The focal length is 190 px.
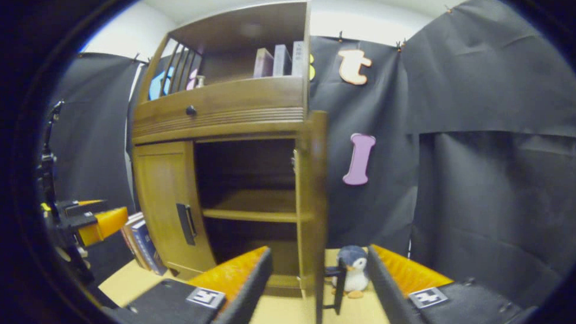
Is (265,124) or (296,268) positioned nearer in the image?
(265,124)

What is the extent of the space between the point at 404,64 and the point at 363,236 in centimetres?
124.7

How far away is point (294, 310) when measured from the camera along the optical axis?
440 mm

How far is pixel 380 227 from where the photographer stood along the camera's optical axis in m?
0.944

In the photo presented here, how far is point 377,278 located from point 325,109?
3.174 ft

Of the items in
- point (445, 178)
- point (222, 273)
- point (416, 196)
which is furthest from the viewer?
point (416, 196)

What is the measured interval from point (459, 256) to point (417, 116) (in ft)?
2.598

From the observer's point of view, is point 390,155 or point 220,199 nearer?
point 220,199

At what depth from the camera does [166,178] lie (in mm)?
483

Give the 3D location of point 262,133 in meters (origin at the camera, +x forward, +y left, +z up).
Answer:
(0.427, 0.059, 0.074)

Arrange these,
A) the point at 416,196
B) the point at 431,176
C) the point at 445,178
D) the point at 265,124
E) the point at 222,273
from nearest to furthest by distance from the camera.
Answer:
the point at 222,273, the point at 265,124, the point at 445,178, the point at 431,176, the point at 416,196

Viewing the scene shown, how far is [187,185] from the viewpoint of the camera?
0.474 m

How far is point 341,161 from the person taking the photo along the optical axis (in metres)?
0.963

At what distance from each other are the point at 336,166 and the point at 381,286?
35.68 inches

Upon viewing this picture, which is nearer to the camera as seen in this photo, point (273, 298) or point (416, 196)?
point (273, 298)

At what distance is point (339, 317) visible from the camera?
377mm

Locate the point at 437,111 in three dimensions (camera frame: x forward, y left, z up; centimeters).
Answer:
(61.0, -63.7, 27.3)

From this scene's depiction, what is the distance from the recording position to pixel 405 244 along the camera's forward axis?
888mm

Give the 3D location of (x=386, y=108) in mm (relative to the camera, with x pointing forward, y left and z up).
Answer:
(934, -546, 359)

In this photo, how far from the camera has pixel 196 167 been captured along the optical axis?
1.567ft

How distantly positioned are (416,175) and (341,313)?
902 mm

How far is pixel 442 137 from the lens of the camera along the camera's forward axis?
582 mm

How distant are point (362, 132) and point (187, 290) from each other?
3.342 feet
